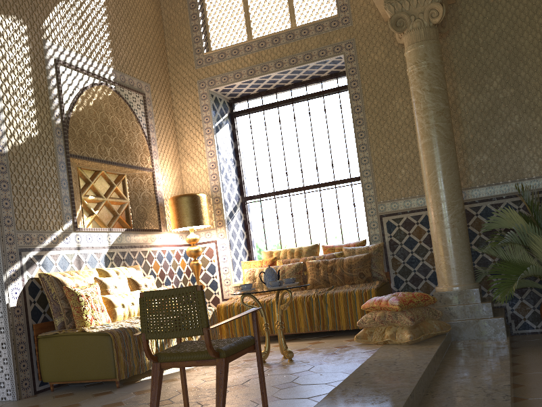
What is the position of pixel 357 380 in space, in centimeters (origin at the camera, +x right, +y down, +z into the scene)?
(89, 183, 609)

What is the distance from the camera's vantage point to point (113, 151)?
1024 cm

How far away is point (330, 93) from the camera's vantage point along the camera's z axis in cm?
1235

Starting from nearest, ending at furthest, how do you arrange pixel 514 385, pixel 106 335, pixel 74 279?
pixel 514 385, pixel 106 335, pixel 74 279

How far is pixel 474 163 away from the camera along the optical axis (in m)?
10.3

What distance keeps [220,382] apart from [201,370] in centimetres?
327

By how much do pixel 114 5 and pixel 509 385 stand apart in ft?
29.9

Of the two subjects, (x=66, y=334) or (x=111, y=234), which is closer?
(x=66, y=334)

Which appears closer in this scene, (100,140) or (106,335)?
(106,335)

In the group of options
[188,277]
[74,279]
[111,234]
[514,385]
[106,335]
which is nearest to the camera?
[514,385]

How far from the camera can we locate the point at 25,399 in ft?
24.1

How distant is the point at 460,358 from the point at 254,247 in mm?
6283

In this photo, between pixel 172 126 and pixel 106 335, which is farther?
pixel 172 126

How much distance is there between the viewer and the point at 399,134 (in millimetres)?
10775

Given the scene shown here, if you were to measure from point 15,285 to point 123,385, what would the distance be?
193 centimetres

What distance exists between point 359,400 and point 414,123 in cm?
652

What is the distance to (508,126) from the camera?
10140 mm

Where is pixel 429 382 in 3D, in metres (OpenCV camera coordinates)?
(1.71, 1.93, 6.40)

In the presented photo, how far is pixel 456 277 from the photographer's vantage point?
9.41 meters

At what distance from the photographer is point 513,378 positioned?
691 cm

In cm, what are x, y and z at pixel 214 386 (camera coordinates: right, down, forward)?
(-65, 209, 673)

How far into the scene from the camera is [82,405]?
21.5 feet

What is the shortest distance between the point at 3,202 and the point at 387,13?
6.59m
